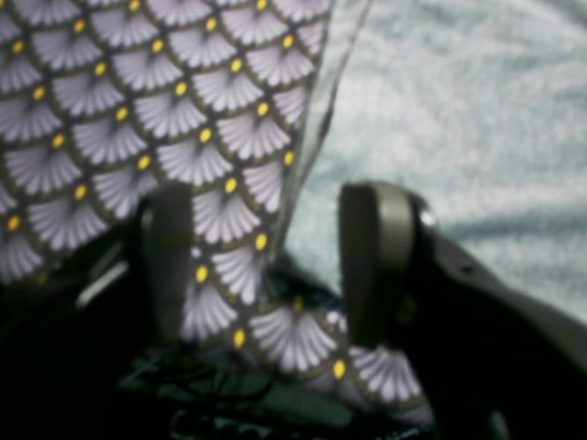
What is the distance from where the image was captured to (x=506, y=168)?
0.627ft

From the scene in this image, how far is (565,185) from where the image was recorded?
7.48 inches

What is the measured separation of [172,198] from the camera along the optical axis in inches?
3.92

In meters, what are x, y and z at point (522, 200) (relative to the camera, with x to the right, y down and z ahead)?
(0.102, -0.009, 0.186)

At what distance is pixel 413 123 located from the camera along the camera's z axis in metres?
0.195

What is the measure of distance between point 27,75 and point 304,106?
0.433 feet

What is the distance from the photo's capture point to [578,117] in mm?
203

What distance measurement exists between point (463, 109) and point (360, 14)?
73 mm

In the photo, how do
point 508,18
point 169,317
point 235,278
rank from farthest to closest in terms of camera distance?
point 508,18 → point 235,278 → point 169,317

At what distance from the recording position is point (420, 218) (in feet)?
0.291

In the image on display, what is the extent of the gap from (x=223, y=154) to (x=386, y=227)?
112 mm

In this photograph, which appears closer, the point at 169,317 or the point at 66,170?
the point at 169,317

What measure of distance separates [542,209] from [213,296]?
0.489 ft

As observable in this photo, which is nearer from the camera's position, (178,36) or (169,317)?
(169,317)

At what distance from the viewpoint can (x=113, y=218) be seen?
166 millimetres

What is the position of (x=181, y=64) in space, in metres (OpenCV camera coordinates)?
(-0.055, -0.075, 0.195)

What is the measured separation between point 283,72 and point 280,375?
140 millimetres

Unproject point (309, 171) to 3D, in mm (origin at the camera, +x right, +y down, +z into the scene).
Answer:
(7, -21, 177)

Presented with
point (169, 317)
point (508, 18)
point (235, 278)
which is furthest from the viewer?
point (508, 18)

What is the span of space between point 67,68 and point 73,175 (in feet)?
0.188

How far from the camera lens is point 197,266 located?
16.2cm

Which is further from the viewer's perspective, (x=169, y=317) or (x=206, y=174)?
(x=206, y=174)

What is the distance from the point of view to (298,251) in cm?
15.7
